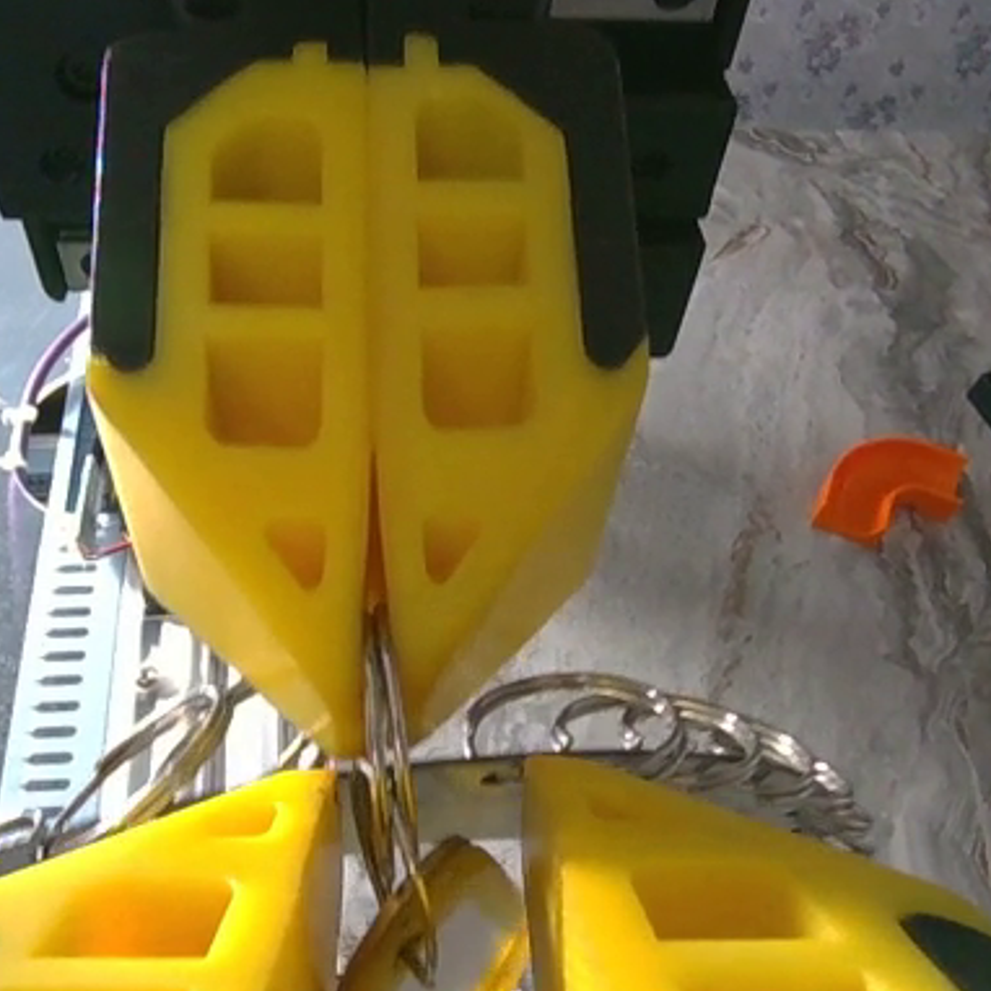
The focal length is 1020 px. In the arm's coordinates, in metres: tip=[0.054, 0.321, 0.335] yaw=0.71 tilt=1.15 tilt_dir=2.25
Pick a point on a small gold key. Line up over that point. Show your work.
Small gold key: at (424, 974)
Spot straight below the gripper: (432, 813)
Gap right in the image ≈ -0.001 m
Gap up in the image ≈ -0.011 m
Image right, in the arm's axes = (cos(yaw), sin(yaw)) = (cos(0.71), sin(0.71)) = (0.758, 0.652)
Image up, in the arm's axes = (-sin(yaw), cos(yaw)) = (-0.652, 0.758)
Move = gap right × image right + gap up × image up = -0.001 × (0.758, 0.652) + (-0.011) × (-0.652, 0.758) = (0.006, -0.009) m
Target = tip + move = (0.054, 0.321) + (0.006, -0.009) = (0.060, 0.312) m
Length of the move = √(0.006² + (-0.009)²) = 0.011 m
Already lined up (within 0.02 m)? 0.011 < 0.02, so yes
